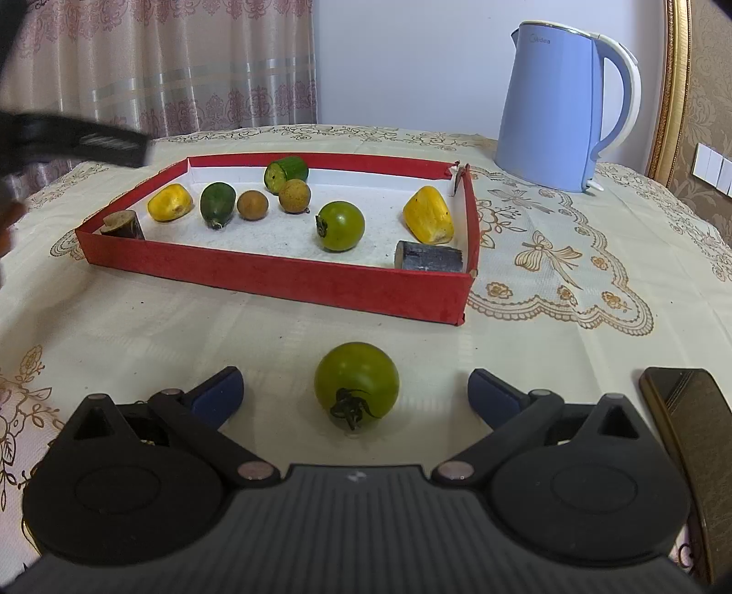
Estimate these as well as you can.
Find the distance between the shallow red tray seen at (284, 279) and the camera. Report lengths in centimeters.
roughly 18.9 cm
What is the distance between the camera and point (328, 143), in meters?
roughly 0.493 m
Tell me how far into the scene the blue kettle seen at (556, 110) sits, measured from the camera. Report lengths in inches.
roughly 13.2 in
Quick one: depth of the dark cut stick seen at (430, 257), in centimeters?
roughly 17.7 cm
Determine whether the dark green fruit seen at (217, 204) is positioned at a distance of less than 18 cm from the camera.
no
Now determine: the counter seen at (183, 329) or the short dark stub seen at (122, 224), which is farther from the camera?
the short dark stub
